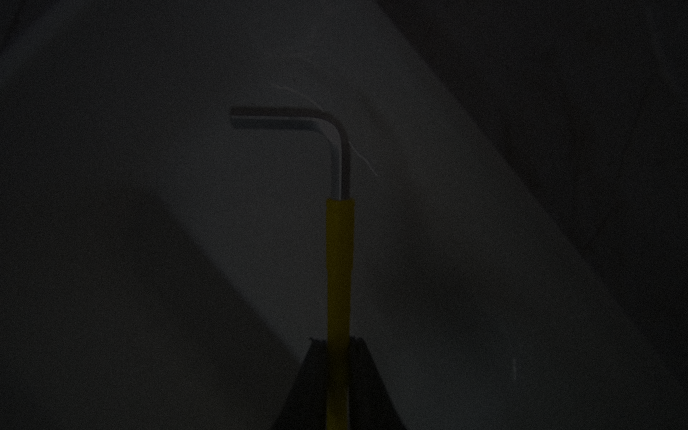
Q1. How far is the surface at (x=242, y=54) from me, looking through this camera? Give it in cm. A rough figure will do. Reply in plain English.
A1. The surface at (x=242, y=54) sits about 13 centimeters away.

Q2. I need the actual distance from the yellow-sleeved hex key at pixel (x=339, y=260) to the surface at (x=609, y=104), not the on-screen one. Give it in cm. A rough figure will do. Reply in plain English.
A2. About 18 centimeters apart.

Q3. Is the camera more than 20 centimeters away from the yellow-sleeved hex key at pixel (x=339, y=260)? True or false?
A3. false

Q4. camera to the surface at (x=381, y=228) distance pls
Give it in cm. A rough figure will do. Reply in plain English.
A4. About 13 centimeters.

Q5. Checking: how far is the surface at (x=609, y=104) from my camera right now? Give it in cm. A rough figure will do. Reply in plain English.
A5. 13 centimeters from the camera.

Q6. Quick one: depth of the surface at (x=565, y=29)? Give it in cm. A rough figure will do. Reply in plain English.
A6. Roughly 13 centimeters.

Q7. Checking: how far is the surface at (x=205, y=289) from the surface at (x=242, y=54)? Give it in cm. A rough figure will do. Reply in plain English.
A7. Around 12 centimeters, point to point.

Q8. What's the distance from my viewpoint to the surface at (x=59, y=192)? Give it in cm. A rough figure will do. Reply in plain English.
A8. It's 13 centimeters away.

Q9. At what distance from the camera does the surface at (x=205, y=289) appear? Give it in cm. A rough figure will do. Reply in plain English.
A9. 13 centimeters from the camera.

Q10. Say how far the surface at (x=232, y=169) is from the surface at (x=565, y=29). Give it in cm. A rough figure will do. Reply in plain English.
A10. Looks like 20 centimeters.

